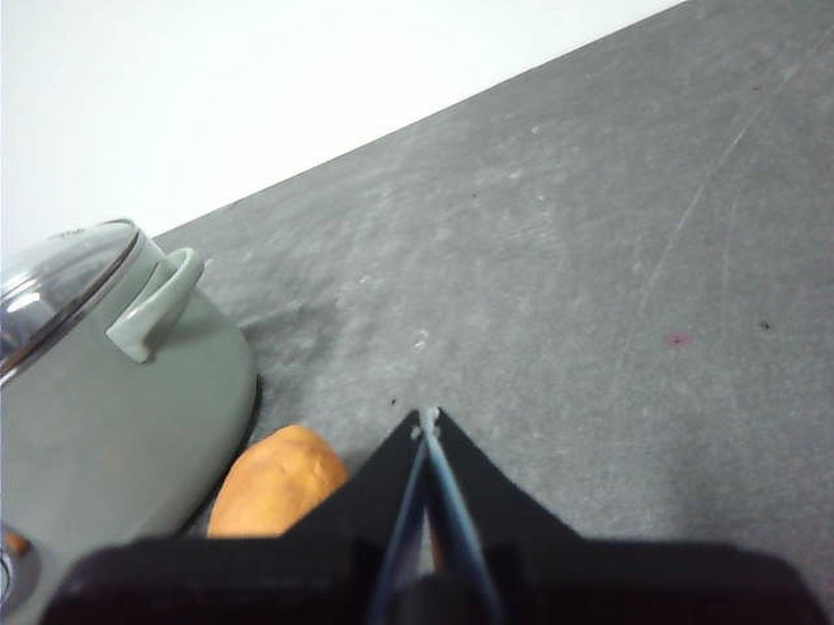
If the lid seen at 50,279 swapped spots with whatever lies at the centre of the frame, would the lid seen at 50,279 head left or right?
Right.
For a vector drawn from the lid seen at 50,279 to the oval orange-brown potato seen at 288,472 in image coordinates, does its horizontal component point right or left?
Right.
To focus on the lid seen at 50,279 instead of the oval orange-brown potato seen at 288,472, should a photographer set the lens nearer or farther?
Farther.
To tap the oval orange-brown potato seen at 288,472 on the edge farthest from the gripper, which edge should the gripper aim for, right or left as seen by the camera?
Left.
